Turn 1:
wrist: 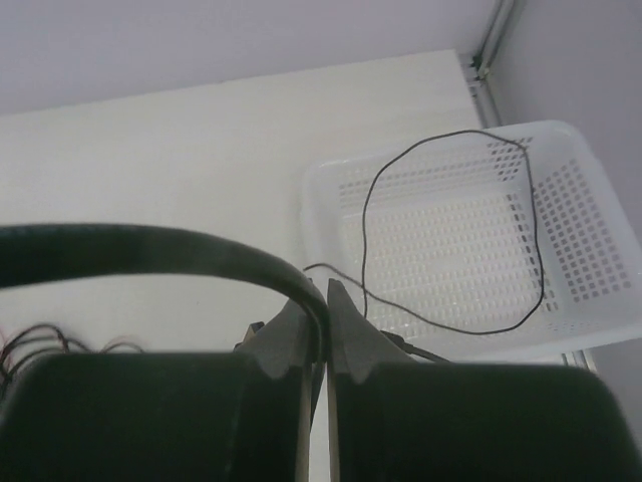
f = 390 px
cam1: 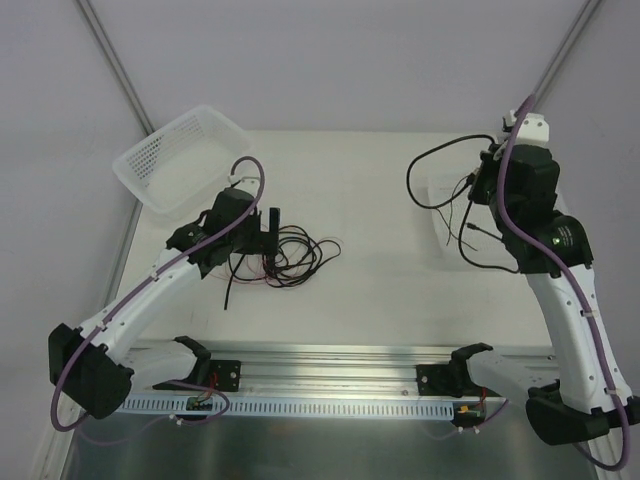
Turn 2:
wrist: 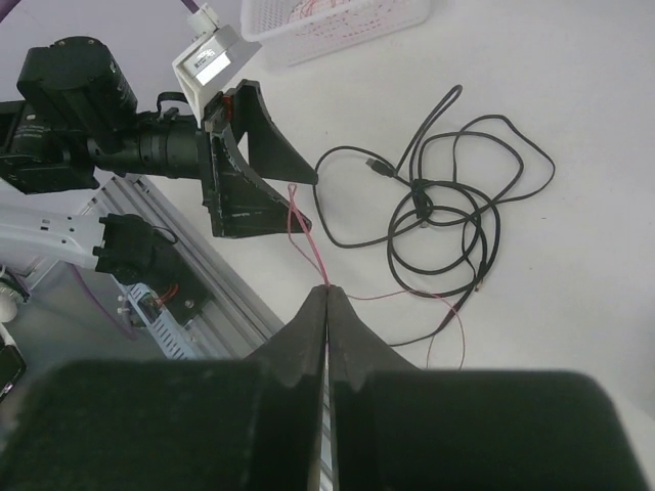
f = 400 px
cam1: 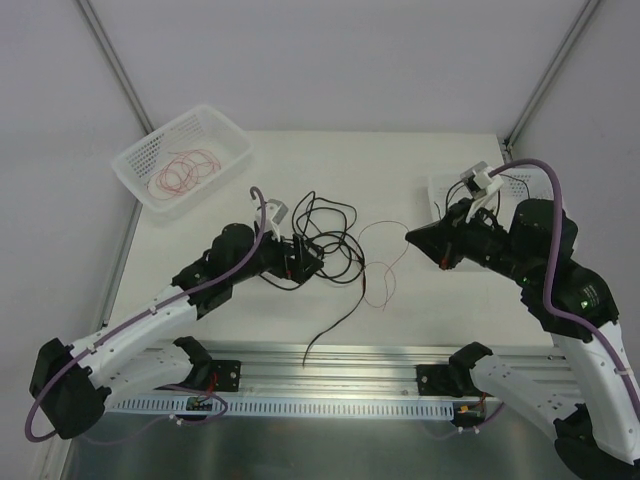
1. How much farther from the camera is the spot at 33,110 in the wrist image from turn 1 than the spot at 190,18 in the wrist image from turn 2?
394 mm.
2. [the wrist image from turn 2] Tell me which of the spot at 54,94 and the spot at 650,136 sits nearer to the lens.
The spot at 54,94.
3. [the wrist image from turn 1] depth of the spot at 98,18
542 mm.
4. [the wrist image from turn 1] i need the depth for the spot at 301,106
648 mm.
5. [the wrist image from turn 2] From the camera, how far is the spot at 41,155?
318 mm.
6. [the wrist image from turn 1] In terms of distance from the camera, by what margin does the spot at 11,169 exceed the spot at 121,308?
100 mm.
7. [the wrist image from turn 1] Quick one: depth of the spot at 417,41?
654 mm.
